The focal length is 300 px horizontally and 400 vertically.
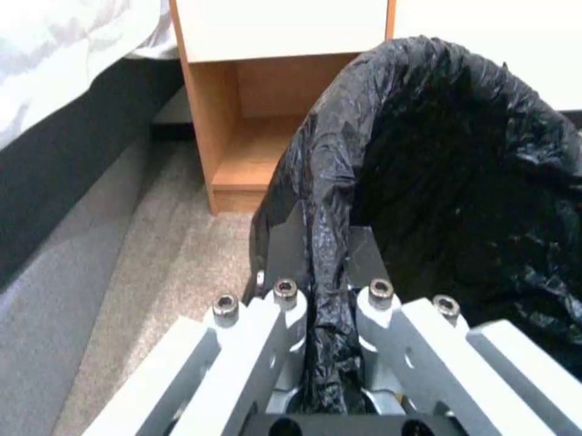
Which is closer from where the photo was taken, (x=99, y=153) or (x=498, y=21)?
(x=99, y=153)

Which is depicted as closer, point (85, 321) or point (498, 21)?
point (85, 321)

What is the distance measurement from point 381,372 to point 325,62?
824 mm

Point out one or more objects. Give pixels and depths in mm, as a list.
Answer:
- bin (461,182): 203 mm

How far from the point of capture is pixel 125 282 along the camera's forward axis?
1.948ft

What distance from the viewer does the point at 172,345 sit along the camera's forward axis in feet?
0.248

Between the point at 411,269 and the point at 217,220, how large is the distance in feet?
1.788

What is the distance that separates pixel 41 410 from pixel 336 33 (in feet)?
1.982

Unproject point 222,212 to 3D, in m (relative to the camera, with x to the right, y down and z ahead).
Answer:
(-0.171, -0.016, 0.722)

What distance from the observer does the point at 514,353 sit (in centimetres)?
6.9

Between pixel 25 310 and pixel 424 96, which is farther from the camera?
pixel 25 310

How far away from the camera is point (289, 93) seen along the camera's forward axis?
0.877m

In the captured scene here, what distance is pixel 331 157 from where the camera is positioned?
0.380ft

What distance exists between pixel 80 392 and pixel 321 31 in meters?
0.582

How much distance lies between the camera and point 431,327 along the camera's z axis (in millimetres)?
73

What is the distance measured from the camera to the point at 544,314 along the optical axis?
0.200 metres

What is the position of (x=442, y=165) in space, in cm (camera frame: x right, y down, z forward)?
(9.9, -2.7, 19.5)

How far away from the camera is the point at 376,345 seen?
0.088m
